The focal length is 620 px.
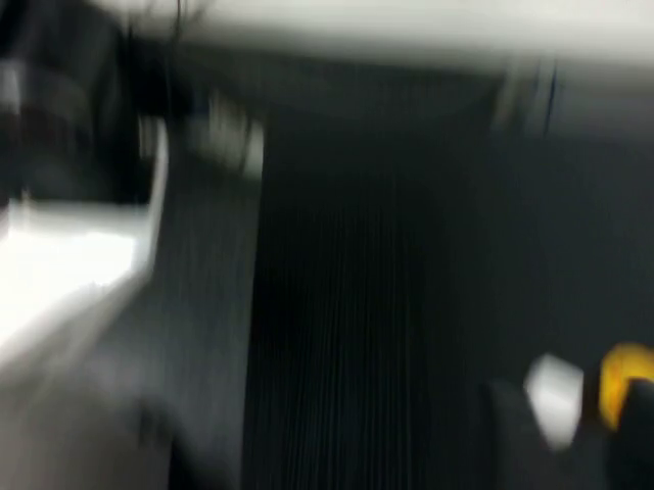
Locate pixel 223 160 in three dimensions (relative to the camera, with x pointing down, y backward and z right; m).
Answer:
(-0.078, -0.524, -0.081)

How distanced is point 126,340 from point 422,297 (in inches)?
8.93

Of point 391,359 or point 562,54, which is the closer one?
point 391,359

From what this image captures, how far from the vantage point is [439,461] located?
433mm

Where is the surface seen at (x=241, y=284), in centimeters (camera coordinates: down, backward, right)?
(2.5, -48.1, -6.0)

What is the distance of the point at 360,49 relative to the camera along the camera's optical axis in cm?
57.6

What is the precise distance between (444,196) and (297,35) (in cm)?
20.8

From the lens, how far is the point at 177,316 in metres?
0.468

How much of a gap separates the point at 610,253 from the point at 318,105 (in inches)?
10.86

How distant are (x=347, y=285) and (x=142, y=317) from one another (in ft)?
0.520

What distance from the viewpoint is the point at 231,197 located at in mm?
510

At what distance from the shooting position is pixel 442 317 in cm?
47.6

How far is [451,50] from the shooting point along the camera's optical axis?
1.911 ft

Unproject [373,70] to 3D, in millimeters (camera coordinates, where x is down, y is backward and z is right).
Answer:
(-167, -568, 50)

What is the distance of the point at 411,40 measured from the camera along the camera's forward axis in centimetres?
58.4

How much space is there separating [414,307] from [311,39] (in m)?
0.274

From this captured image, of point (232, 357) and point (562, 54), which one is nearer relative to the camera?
point (232, 357)

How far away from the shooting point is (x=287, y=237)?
19.61 inches

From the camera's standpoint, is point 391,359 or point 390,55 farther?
point 390,55

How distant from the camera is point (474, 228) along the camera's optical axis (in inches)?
20.08

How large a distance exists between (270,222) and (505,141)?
0.221m
